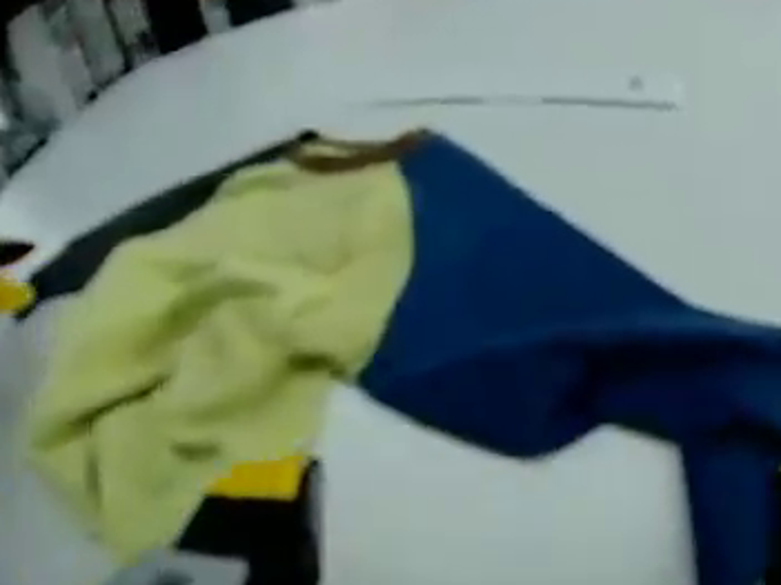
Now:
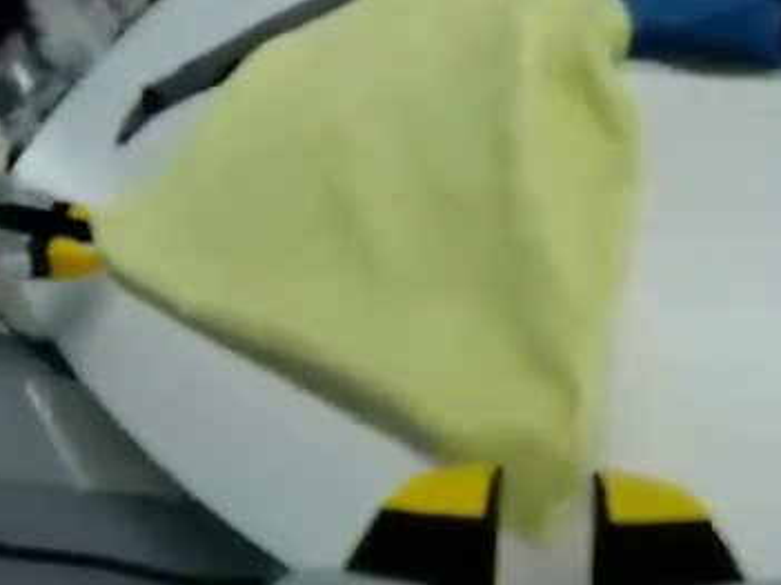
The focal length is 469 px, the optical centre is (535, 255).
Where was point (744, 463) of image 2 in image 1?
out of view
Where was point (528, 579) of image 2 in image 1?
out of view
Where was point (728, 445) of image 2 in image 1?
out of view
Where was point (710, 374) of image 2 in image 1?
out of view
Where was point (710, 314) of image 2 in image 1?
out of view
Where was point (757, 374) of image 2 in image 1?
out of view
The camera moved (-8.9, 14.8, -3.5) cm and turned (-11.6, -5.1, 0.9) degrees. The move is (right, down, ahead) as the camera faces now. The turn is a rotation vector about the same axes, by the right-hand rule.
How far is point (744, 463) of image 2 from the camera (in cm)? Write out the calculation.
Match in image 1: out of view, so can't triangulate
Depth ≈ 12.2 cm
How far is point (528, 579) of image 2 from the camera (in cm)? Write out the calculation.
Match in image 1: out of view, so can't triangulate
Depth ≈ 11.4 cm
